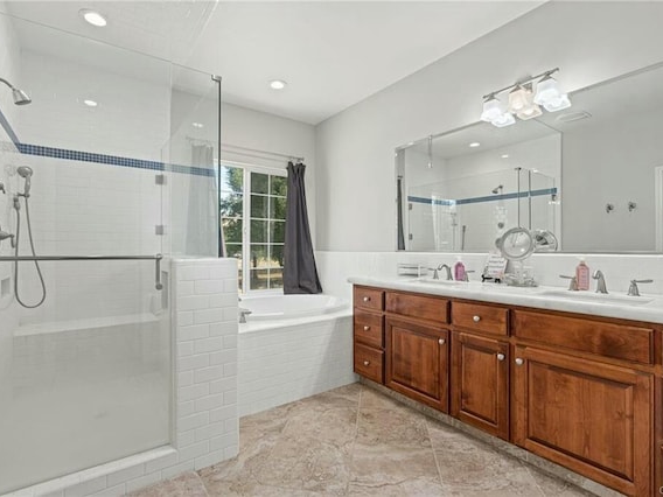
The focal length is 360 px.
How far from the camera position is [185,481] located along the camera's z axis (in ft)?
5.45

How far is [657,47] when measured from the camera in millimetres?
1821

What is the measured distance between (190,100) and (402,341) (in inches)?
83.2

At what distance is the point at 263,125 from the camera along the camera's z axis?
3.76 m

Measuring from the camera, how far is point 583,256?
2.04m

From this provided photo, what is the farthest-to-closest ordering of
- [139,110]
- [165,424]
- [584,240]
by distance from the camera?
[139,110] > [584,240] > [165,424]

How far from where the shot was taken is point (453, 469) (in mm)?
1759

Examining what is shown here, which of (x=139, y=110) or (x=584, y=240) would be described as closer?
(x=584, y=240)

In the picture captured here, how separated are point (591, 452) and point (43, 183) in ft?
10.0

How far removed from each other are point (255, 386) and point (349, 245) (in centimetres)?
181

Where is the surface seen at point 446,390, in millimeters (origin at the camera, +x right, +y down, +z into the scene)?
(674, 835, 2116)

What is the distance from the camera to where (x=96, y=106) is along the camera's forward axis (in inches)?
93.1

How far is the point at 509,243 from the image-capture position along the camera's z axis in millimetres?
2331

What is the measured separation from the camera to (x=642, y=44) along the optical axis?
1.86 m

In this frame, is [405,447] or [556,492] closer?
[556,492]

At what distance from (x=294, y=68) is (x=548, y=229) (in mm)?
2216

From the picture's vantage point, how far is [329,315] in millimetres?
2833

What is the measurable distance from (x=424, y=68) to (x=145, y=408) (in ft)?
10.0

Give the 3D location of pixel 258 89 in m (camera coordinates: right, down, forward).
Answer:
(-0.67, -1.46, 3.25)

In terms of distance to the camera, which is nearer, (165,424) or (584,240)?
(165,424)

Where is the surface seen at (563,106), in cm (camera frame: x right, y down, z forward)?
(136, -84, 214)

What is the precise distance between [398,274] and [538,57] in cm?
178

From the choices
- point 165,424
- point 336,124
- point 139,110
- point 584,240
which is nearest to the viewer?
point 165,424
